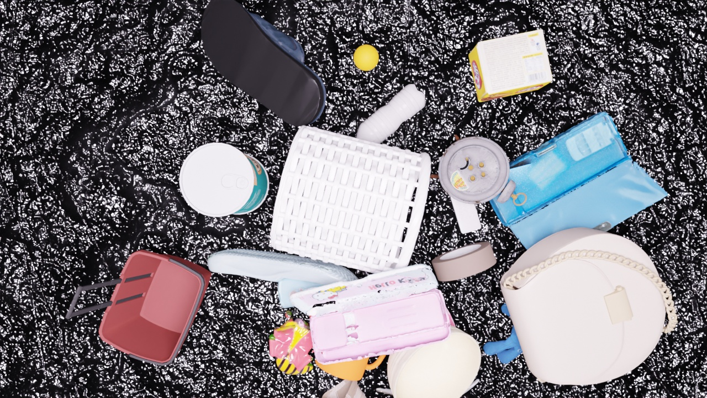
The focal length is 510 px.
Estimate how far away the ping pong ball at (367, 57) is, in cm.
80.7
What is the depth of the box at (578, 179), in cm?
80.5
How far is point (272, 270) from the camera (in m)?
0.74
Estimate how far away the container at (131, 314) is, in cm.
72.1
